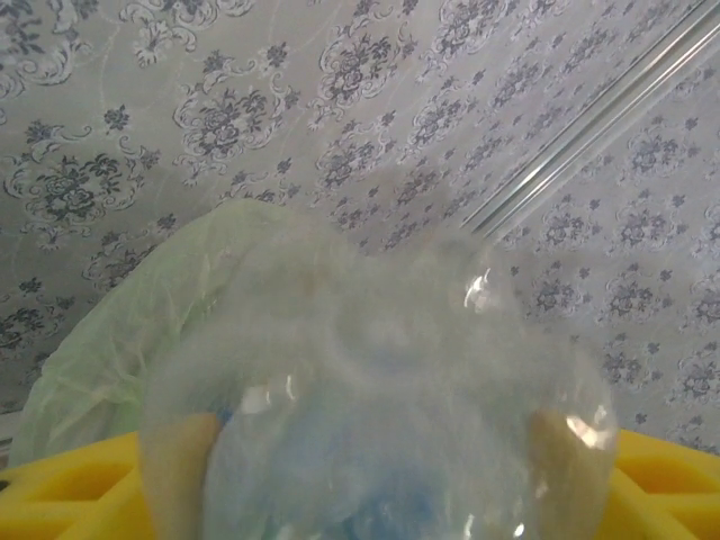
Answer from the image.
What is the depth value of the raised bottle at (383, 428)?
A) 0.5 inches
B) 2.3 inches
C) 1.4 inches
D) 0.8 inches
B)
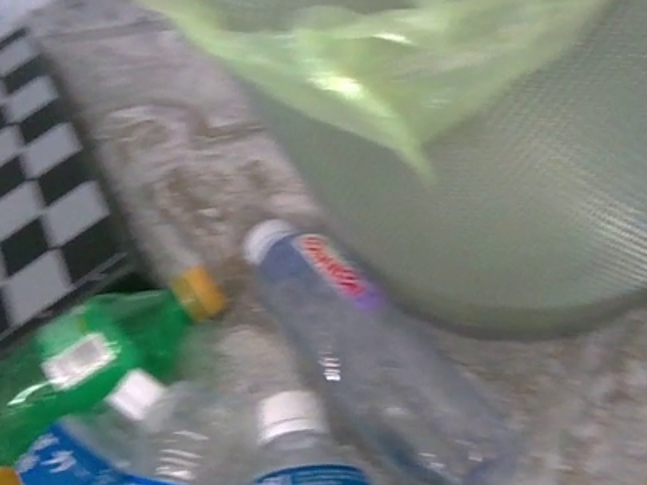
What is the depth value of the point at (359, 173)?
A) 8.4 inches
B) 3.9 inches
A)
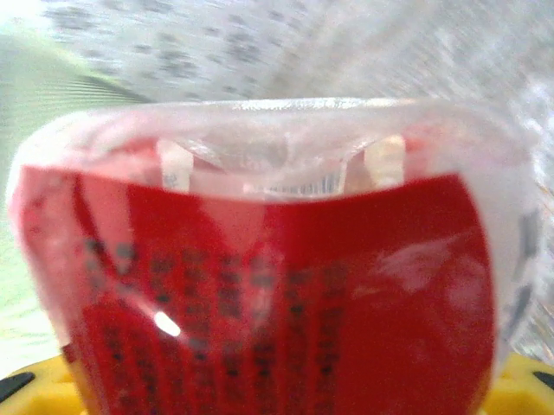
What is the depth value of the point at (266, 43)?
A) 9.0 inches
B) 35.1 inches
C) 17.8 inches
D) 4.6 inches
C)
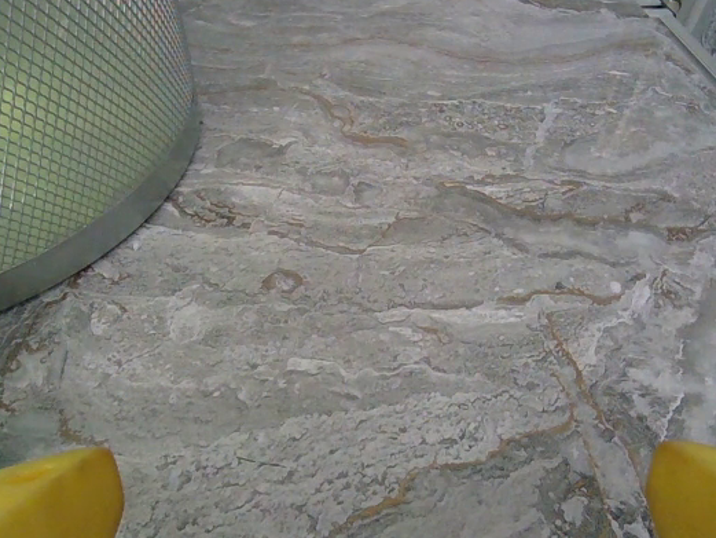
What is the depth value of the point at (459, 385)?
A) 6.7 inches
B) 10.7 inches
A)
